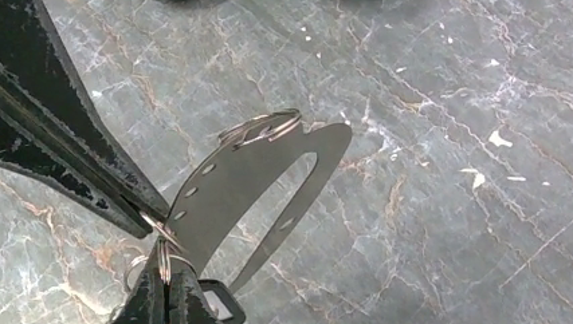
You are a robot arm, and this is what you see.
> From this vantage point, how far off is the surface at (91, 162)?
A. 4.8 inches
B. 8.4 inches
A
> How far is the surface at (515, 113) to the surface at (38, 176)?
A. 22.7 inches
B. 10.7 inches
B
> I want to know how far the surface at (405, 95) is from the camera.
A. 6.9 inches
B. 25.6 inches
C. 49.5 inches
D. 13.2 inches
D
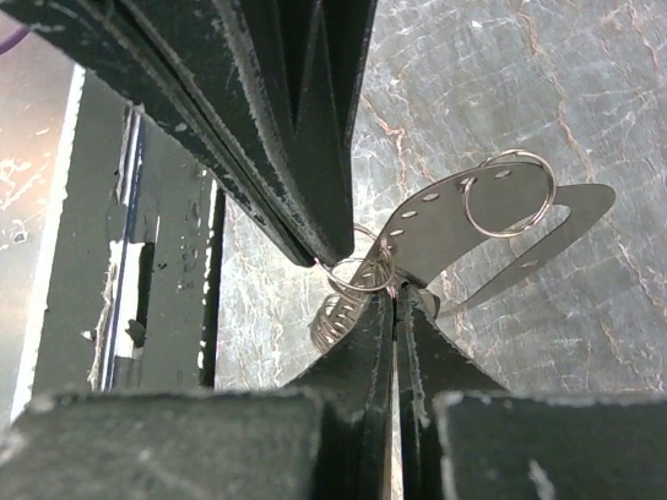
> From this vantage point, how far off is the surface at (396, 278)?
A. 5.9 inches
B. 2.7 inches
A
> How far is the surface at (266, 23) to the surface at (645, 31)?
A. 14.4 inches
B. 9.9 inches
B
> I want to know how far the surface at (630, 109) is from the camera.
A. 2.6 inches
B. 5.1 inches
C. 10.0 inches
C
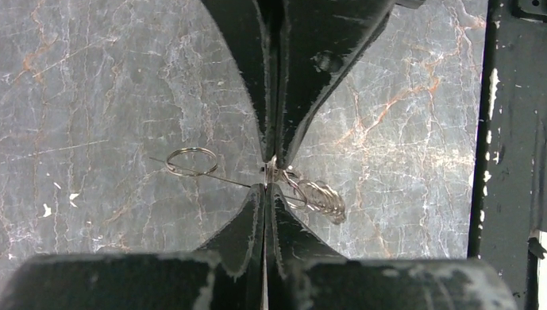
> From this vantage point, how far off is the surface at (140, 98)?
A. 7.0 inches
B. 4.2 inches
C. 19.8 inches
D. 11.8 inches
D
> How far is the surface at (475, 63) to the surface at (368, 157)?
A. 10.4 inches
B. 5.0 inches
B
> I want to know how far the surface at (475, 154) is from the camera.
A. 11.4 inches
B. 22.8 inches
C. 5.7 inches
D. 2.8 inches
A
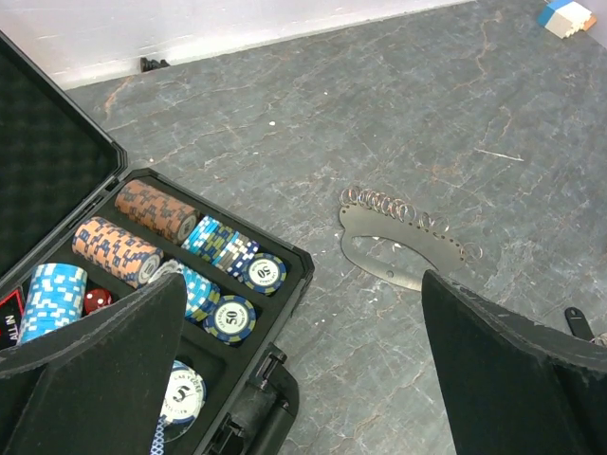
> From this vantage point, how far off is the surface at (143, 102)?
A. 7.9 inches
B. 4.9 inches
C. 20.7 inches
D. 12.8 inches
C
> How far is the surface at (519, 310) to the surface at (268, 119)?
A. 14.7 inches
B. 9.3 inches
C. 5.9 inches
A
> I want to know how far the surface at (489, 400) is from the camera.
A. 2.2 inches
B. 3.7 inches
B
